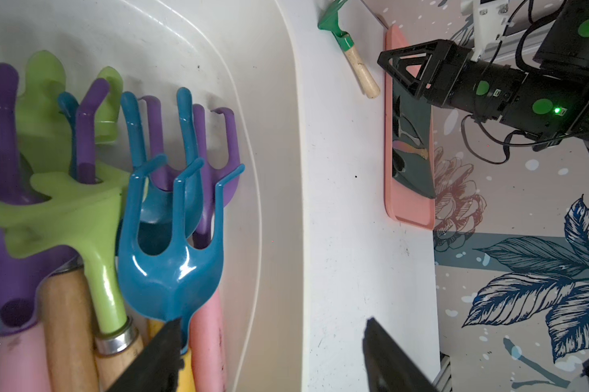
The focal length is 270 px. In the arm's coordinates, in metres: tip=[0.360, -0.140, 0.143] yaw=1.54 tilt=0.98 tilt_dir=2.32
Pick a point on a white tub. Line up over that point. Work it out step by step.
White tub: pixel (245, 68)
Spot straight below the gripper: (162, 290)
Offset right in the picture: about 0.059 m
Offset up in the picture: about 0.153 m
Picture right, in the arm's axes = (cos(yaw), sin(yaw)) = (cos(1.54), sin(1.54)) = (0.031, 1.000)
Picture up, in the arm's axes = (-sin(yaw), cos(yaw)) = (-1.000, 0.031)
Move = offset right * picture right + offset up * picture up = 0.059 * (0.031, 1.000) + 0.153 * (-1.000, 0.031) = (-0.151, 0.064) m
Target = tip + move = (0.360, -0.140) + (-0.151, 0.064) = (0.209, -0.076) m
Distance to move = sqrt((-0.151)^2 + 0.064^2) = 0.164 m
Lined up before moving (within 0.02 m)? 0.164 >= 0.02, so no
